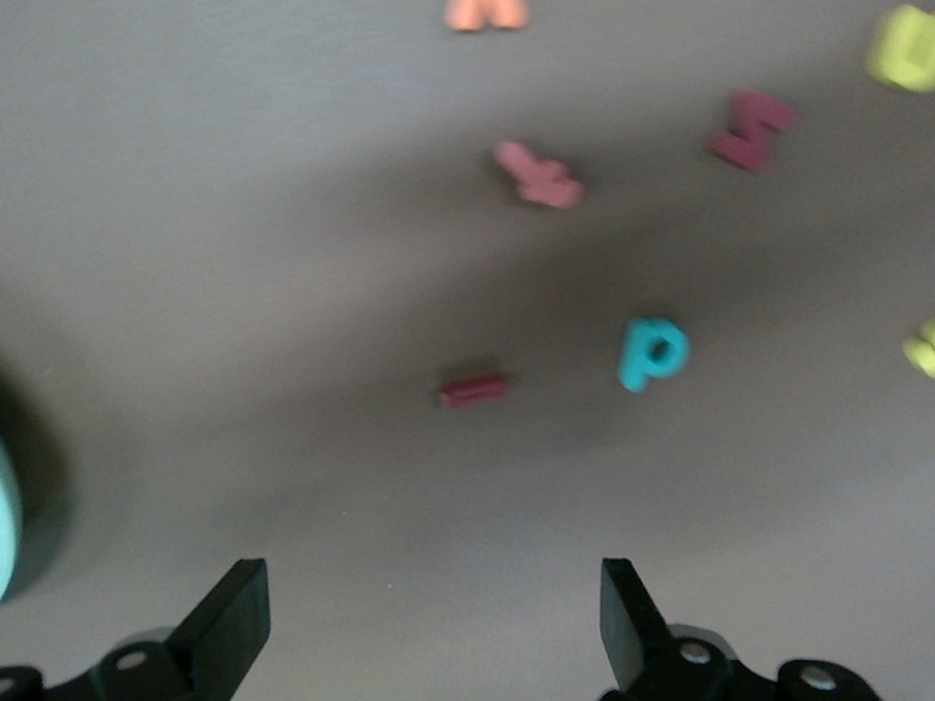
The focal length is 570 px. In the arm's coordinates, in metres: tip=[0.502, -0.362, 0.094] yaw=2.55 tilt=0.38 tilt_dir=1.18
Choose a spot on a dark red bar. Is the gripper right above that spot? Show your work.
Dark red bar: at (488, 387)
Where the gripper would land: (430, 396)
Error right in the image ≈ 0.026 m
Error up in the image ≈ 0.006 m
Image right, in the arm's axes = (cos(yaw), sin(yaw)) = (cos(2.55), sin(2.55)) = (-0.830, 0.558)
Image up, in the arm's axes = (-sin(yaw), cos(yaw)) = (-0.558, -0.830)
Move = error right × image right + error up × image up = 0.026 × (-0.830, 0.558) + 0.006 × (-0.558, -0.830) = (-0.025, 0.010) m
Target = tip + move = (0.502, -0.362) + (-0.025, 0.010) = (0.477, -0.352) m
Length of the move = √((-0.025)² + 0.010²) = 0.027 m
Lined up (within 0.02 m)? 0.027 ≥ 0.02, so no
